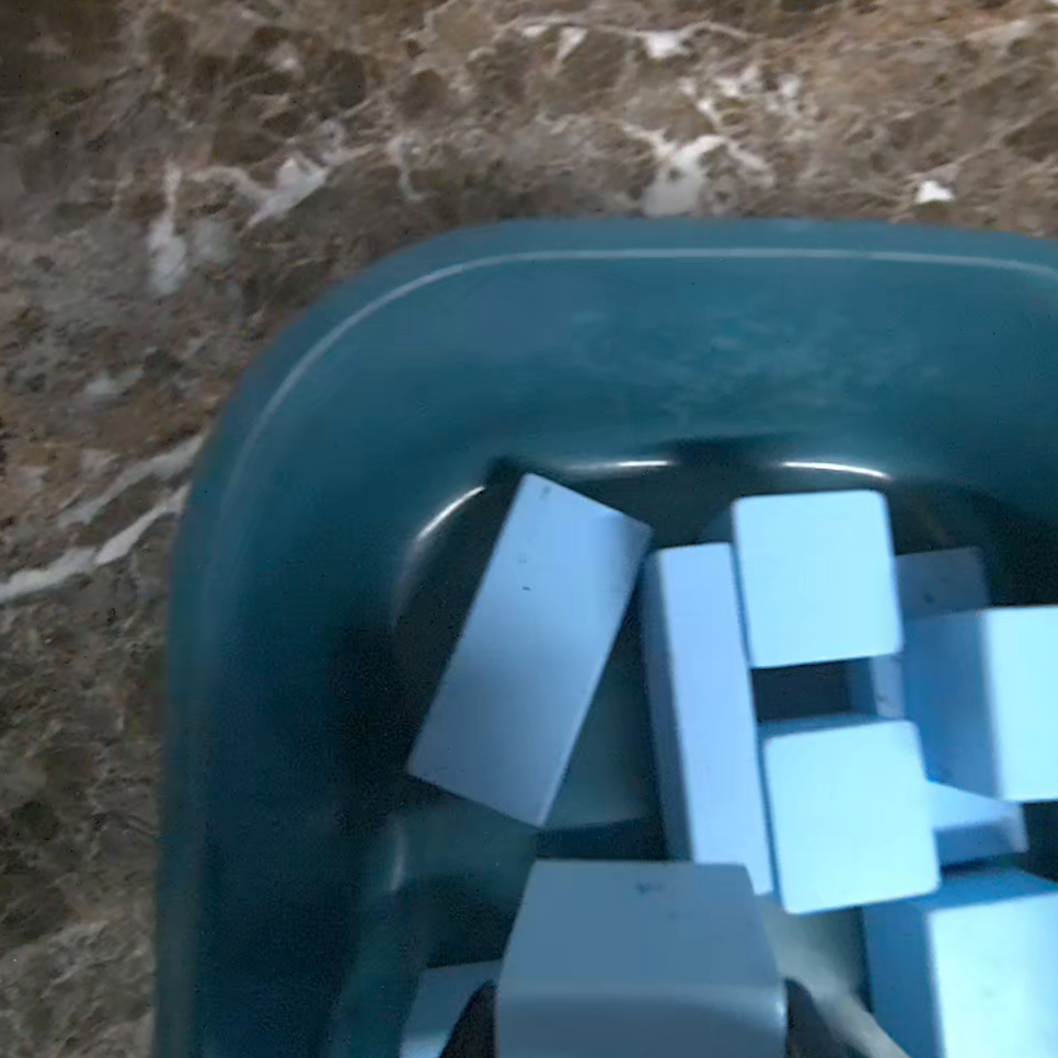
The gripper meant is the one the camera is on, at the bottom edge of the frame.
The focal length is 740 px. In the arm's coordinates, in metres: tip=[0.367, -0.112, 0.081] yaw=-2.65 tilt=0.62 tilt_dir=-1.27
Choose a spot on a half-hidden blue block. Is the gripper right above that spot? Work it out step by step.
Half-hidden blue block: pixel (564, 568)
Where the gripper would land: (623, 1013)
Gap right in the picture: about -0.005 m
Gap up in the picture: about 0.062 m
Picture right, in the arm's axes = (cos(yaw), sin(yaw)) = (cos(-2.65), sin(-2.65)) = (-0.882, -0.472)
Picture up, in the arm's axes = (-sin(yaw), cos(yaw)) = (0.472, -0.882)
Move = gap right * picture right + gap up * picture up = -0.005 * (-0.882, -0.472) + 0.062 * (0.472, -0.882) = (0.034, -0.052) m
New position = tip + move = (0.367, -0.112) + (0.034, -0.052) = (0.401, -0.164) m
Distance to move = sqrt(0.034^2 + (-0.052)^2) = 0.062 m
Lined up (within 0.02 m)? 0.062 >= 0.02, so no
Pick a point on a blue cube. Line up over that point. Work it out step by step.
Blue cube: pixel (636, 992)
Where the gripper would land: (623, 1013)
Gap right in the picture: about -0.002 m
Gap up in the picture: about 0.009 m
Picture right, in the arm's axes = (cos(yaw), sin(yaw)) = (cos(-2.65), sin(-2.65)) = (-0.882, -0.472)
Picture up, in the arm's axes = (-sin(yaw), cos(yaw)) = (0.472, -0.882)
Move = gap right * picture right + gap up * picture up = -0.002 * (-0.882, -0.472) + 0.009 * (0.472, -0.882) = (0.006, -0.007) m
New position = tip + move = (0.367, -0.112) + (0.006, -0.007) = (0.373, -0.119) m
Distance to move = sqrt(0.006^2 + (-0.007)^2) = 0.009 m
Lined up before the move (within 0.02 m)? 0.009 < 0.02, so yes
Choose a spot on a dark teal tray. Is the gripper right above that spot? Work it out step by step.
Dark teal tray: pixel (680, 367)
Where the gripper would land: (623, 1013)
Gap right in the picture: about 0.014 m
Gap up in the picture: about 0.094 m
Picture right, in the arm's axes = (cos(yaw), sin(yaw)) = (cos(-2.65), sin(-2.65)) = (-0.882, -0.472)
Picture up, in the arm's axes = (-sin(yaw), cos(yaw)) = (0.472, -0.882)
Move = gap right * picture right + gap up * picture up = 0.014 * (-0.882, -0.472) + 0.094 * (0.472, -0.882) = (0.032, -0.090) m
New position = tip + move = (0.367, -0.112) + (0.032, -0.090) = (0.399, -0.202) m
Distance to move = sqrt(0.032^2 + (-0.090)^2) = 0.096 m
Lined up (within 0.02 m)? 0.096 >= 0.02, so no
